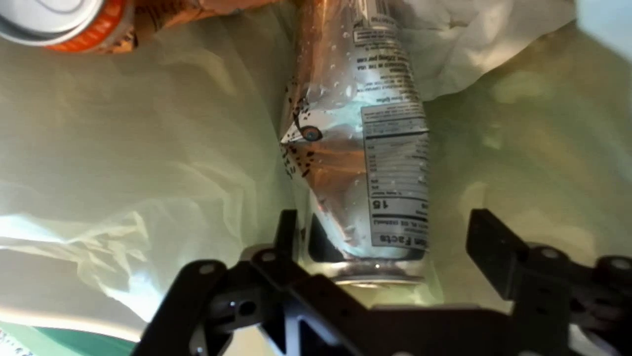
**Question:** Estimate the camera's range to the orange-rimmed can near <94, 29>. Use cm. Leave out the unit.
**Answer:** 11.2

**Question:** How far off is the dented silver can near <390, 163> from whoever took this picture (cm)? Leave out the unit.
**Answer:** 14.9

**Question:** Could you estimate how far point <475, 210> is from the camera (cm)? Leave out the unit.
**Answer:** 15.6

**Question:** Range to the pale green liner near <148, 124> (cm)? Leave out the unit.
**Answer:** 15.1

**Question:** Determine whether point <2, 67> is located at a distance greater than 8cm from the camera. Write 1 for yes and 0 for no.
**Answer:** 1

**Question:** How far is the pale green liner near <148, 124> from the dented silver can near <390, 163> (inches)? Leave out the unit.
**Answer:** 4.0

